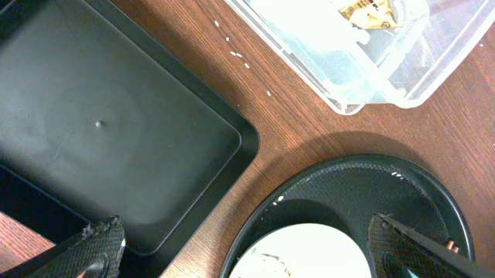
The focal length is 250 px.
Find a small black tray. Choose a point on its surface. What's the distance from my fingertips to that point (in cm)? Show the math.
Where the fingertips would meet: at (246, 228), depth: about 9.5 cm
Small black tray: at (128, 145), depth: about 25.3 cm
Forward = object depth - fingertip depth = 25.3 - 9.5 = 15.8 cm
Right of the fingertips: about -12.1 cm
Down from the fingertips: about -2.8 cm
Straight-line distance = sqrt(forward^2 + right^2 + down^2) = sqrt(15.8^2 + (-12.1)^2 + (-2.8)^2) = 20.1 cm
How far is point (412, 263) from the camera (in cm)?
7.1
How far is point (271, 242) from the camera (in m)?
0.29
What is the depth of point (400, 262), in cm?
7.8
